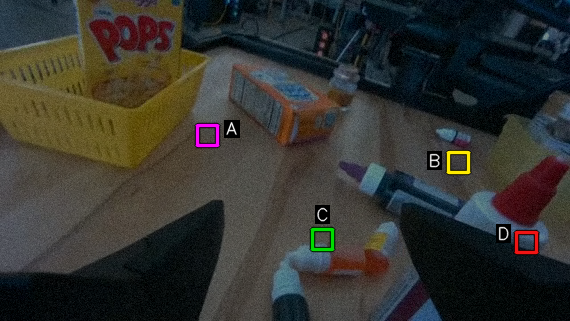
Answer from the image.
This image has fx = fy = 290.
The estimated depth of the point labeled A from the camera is 11.1 inches.
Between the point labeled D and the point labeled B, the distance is 12.5 inches.
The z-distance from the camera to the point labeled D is 3.9 inches.
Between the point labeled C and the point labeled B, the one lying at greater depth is the point labeled B.
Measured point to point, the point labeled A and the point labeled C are 6.0 inches apart.
